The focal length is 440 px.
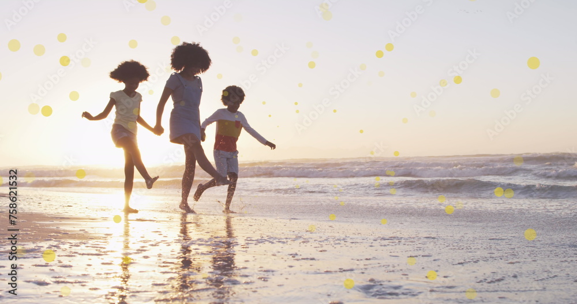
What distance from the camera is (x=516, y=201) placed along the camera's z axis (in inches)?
301

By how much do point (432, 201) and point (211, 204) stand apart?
3782 millimetres

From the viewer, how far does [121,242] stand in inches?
119

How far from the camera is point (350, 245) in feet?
10.3

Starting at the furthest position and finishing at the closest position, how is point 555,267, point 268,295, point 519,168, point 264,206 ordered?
point 519,168 > point 264,206 > point 555,267 > point 268,295

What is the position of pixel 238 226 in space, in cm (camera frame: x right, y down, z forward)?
(-47, 71, 421)

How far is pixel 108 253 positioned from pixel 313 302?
145cm

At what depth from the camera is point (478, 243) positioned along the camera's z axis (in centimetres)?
333

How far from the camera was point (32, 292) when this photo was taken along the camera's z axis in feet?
5.94

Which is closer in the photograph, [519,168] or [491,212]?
[491,212]

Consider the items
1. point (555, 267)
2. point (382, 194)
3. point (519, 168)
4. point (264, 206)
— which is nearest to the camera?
point (555, 267)

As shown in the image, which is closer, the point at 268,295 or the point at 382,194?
the point at 268,295

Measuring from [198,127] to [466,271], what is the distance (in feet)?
11.7

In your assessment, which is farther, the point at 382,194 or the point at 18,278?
the point at 382,194

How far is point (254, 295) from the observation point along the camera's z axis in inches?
71.7

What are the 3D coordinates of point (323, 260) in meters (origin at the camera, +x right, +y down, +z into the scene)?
(0.21, 0.63, 2.57)

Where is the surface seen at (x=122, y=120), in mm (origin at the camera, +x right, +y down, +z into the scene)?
(-1980, -372, 5301)

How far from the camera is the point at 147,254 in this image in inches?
103

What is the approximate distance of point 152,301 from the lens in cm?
168

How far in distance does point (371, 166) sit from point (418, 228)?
659 inches

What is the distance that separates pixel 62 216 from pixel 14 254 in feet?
8.12

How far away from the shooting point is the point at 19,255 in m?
2.53

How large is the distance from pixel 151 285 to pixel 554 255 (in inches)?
98.6
